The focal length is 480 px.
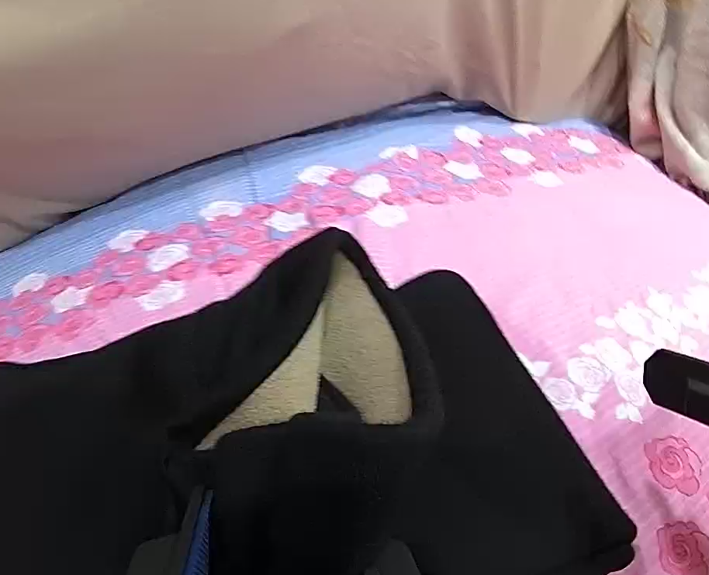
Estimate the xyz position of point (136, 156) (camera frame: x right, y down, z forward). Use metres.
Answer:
(-0.198, -0.132, 0.410)

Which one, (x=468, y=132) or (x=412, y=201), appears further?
(x=468, y=132)

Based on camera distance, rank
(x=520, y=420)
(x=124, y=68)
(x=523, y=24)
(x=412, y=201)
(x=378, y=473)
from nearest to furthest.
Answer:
1. (x=378, y=473)
2. (x=520, y=420)
3. (x=124, y=68)
4. (x=412, y=201)
5. (x=523, y=24)

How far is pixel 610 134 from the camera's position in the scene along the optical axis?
568 mm

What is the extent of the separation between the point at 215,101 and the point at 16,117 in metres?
0.174

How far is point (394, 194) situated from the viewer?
423 mm

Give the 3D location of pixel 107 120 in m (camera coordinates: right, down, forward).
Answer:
(-0.200, -0.153, 0.353)

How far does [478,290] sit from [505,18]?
0.358 m

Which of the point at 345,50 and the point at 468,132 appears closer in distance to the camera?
the point at 345,50

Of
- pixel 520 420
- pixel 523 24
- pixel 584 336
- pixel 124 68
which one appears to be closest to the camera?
pixel 520 420

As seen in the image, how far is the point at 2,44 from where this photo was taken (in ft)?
0.839

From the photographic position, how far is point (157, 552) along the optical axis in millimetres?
78

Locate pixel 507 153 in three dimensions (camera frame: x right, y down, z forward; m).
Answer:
(0.172, -0.153, 0.500)

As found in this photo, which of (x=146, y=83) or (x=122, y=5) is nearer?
(x=122, y=5)

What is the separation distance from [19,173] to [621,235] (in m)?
0.532

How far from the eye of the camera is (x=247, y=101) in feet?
1.375

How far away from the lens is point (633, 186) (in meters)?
0.451

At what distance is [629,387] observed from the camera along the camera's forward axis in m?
0.237

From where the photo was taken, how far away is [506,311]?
0.956 feet

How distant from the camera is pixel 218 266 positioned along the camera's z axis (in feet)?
1.157

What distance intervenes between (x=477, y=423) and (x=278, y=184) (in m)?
0.328

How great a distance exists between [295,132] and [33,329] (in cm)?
33.0

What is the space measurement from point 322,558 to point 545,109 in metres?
0.606
